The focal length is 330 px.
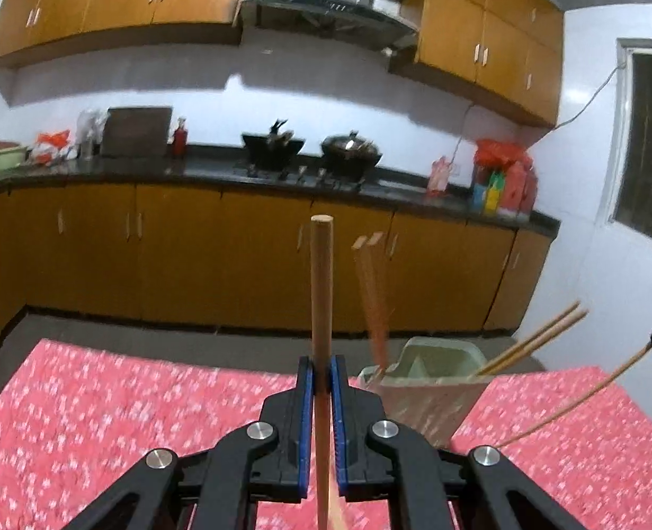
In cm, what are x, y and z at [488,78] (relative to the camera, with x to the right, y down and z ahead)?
(91.9, -107.4, 147.2)

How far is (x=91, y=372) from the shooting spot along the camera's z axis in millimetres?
351

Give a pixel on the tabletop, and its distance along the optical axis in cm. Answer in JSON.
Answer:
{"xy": [110, 416], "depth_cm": 30.2}

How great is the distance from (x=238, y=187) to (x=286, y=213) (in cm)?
23.3

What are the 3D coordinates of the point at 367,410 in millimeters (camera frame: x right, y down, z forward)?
(12, 42, 89)

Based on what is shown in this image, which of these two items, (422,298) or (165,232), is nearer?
(165,232)

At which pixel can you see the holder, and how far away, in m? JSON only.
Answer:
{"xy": [429, 384], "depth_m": 0.274}

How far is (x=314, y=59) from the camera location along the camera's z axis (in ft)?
5.31

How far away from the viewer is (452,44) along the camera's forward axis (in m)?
1.37

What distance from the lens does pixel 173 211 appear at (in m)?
1.24

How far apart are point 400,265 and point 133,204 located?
125.6cm

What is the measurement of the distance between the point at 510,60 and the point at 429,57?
1.924 feet

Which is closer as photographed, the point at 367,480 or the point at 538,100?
the point at 367,480

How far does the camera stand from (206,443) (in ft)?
1.02

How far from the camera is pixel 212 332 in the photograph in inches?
60.11

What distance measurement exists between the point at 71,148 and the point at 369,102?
70.86 inches

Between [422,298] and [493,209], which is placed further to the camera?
[493,209]

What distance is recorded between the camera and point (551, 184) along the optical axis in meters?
1.75

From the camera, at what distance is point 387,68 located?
1711mm
